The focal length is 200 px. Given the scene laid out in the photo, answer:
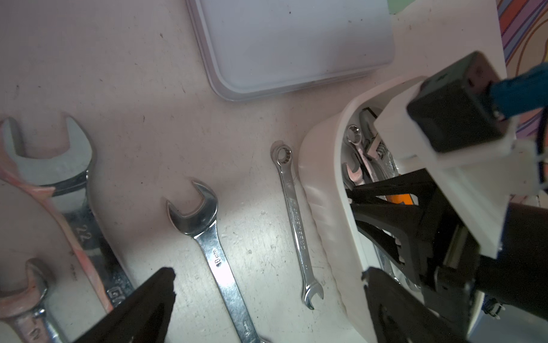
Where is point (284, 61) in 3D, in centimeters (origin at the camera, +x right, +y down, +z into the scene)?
(0.8, -8.2, 15.8)

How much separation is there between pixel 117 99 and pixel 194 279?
13.1 cm

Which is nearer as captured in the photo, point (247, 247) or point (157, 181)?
point (157, 181)

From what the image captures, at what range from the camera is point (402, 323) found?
73 millimetres

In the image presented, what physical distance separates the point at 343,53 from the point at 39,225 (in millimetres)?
250

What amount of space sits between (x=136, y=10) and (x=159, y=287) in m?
0.165

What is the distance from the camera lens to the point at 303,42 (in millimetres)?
165

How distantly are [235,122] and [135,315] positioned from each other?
129 mm

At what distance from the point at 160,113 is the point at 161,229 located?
3.07 inches

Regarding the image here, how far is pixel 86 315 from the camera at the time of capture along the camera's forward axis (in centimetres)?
12.5

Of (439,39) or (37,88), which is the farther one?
(439,39)

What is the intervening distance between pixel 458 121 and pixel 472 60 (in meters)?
0.028

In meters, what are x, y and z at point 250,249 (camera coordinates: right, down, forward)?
(-0.020, 0.062, 0.173)

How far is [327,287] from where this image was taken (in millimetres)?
210

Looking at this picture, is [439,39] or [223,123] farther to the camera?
[439,39]

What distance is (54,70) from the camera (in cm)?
11.7

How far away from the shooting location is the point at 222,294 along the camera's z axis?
0.524 feet

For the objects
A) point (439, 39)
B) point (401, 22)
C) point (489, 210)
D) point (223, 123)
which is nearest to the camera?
point (489, 210)

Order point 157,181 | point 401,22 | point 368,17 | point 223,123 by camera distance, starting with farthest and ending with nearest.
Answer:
point 401,22
point 368,17
point 223,123
point 157,181

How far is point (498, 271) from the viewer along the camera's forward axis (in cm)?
12.3

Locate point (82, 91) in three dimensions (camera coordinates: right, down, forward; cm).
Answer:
(-12.1, -4.7, 12.3)

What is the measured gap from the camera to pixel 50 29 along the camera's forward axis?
0.379ft

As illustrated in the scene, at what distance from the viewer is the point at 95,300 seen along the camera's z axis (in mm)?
127
